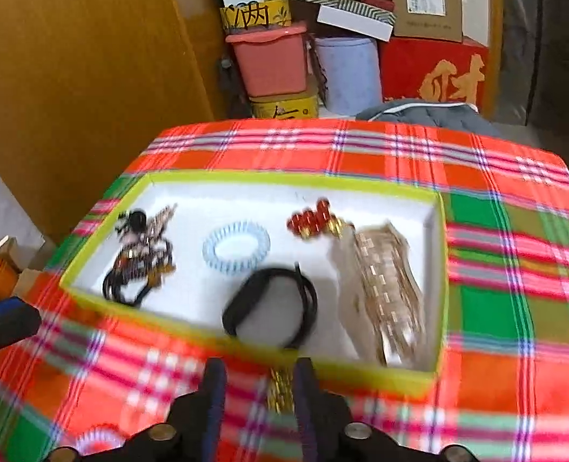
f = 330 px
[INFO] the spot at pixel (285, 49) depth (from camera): 833 mm
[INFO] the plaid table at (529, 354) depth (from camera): 166 mm
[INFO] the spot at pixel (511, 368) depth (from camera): 163 mm
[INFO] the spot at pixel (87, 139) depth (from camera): 764 mm
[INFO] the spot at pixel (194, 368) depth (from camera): 195 mm
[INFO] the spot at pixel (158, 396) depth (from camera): 182 mm
